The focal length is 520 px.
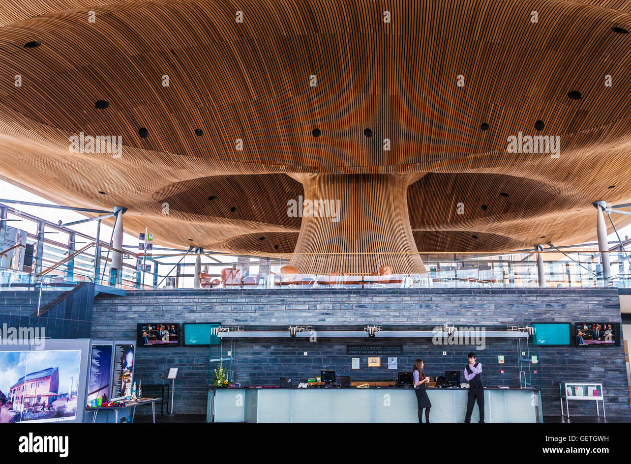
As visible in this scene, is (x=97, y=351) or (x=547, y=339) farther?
(x=547, y=339)

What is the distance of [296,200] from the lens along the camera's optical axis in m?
23.4

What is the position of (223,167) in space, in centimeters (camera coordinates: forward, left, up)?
(1537, 270, 190)

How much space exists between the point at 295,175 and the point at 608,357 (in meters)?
10.6

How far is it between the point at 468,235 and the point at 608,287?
52.5 feet

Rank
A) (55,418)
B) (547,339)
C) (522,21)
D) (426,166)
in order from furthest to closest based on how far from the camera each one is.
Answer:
(426,166), (547,339), (522,21), (55,418)

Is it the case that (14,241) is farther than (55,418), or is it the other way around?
(14,241)

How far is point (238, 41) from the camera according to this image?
34.8 feet

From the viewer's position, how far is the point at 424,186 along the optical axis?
2228cm

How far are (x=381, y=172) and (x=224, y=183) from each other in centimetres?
848

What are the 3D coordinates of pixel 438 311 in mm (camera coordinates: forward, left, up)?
(12557, -2947, -1904)

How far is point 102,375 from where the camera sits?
344 inches

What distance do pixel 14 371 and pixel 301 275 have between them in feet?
24.7

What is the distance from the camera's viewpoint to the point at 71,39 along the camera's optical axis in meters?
10.3

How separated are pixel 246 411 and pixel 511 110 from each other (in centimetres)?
921

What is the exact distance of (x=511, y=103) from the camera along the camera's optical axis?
1241 centimetres

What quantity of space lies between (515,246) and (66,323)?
1070 inches

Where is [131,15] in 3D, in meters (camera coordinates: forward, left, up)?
(9.89, 3.49, 4.10)

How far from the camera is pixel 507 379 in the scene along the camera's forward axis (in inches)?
452

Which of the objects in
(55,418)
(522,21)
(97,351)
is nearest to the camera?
(55,418)

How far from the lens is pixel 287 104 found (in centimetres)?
1262

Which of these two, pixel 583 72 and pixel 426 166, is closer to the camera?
pixel 583 72

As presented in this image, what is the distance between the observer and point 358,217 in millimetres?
16270
